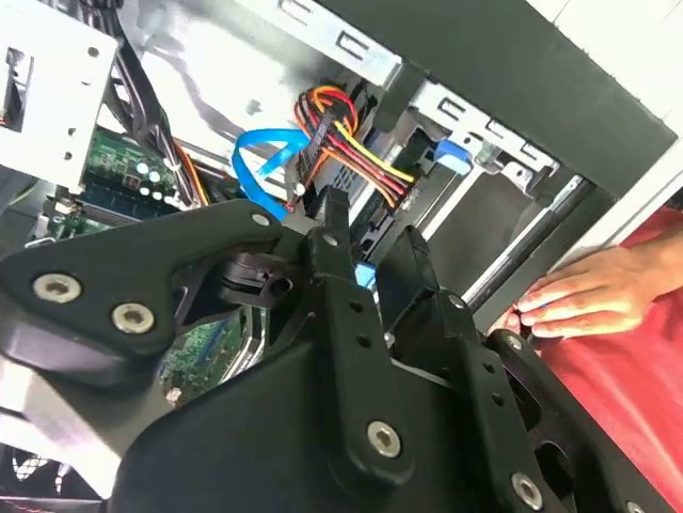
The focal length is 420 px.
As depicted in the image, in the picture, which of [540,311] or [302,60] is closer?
[302,60]

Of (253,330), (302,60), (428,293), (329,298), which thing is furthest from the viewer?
(253,330)

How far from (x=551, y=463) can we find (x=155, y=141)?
0.806ft

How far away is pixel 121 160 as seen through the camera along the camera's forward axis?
0.31 meters

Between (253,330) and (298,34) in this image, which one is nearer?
(298,34)

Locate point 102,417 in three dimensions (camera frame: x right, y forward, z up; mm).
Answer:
(-37, 65, -26)

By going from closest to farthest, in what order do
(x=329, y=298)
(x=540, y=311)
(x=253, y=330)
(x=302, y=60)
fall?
(x=329, y=298) < (x=302, y=60) < (x=253, y=330) < (x=540, y=311)

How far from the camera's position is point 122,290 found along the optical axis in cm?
7.3

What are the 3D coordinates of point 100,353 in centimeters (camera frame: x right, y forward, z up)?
(-3.6, 6.4, -1.5)

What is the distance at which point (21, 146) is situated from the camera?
0.494 ft

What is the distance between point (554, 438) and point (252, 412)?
0.07m

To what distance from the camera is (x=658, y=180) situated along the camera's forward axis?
0.44 m

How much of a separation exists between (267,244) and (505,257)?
6.12 inches

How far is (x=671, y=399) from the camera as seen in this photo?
0.53 meters

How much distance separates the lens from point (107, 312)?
0.07 meters

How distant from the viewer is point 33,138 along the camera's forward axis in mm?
150

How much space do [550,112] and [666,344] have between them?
1.792 ft

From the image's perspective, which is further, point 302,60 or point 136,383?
point 302,60

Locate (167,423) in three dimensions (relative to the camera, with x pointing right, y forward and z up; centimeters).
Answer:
(-2.5, 6.1, -2.5)

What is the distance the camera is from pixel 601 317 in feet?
1.50

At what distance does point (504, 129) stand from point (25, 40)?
0.17 metres

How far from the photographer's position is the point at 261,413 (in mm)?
68

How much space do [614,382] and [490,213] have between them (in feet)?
1.60
